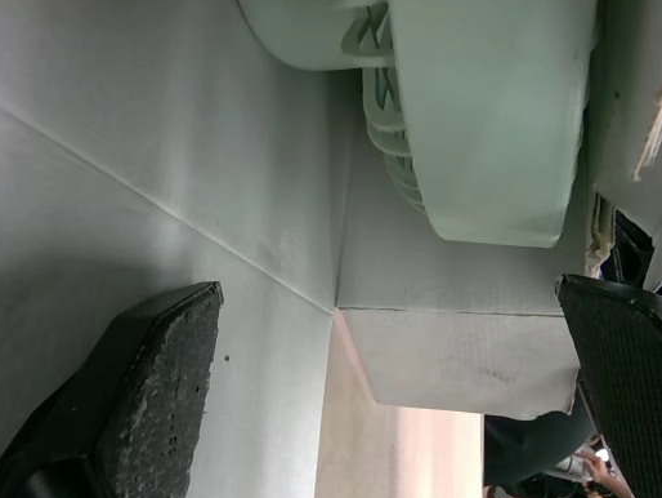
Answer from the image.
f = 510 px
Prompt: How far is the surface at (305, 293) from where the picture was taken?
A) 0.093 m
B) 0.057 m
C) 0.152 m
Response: C

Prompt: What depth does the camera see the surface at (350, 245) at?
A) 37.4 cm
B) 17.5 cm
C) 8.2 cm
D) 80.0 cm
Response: B

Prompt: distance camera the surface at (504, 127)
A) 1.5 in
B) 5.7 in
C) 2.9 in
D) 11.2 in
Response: C

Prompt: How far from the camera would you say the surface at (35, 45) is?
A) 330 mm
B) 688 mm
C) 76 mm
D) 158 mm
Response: C

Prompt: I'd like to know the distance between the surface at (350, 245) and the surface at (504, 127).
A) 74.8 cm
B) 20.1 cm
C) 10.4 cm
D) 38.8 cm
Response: C

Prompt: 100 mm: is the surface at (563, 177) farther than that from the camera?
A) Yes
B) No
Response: B

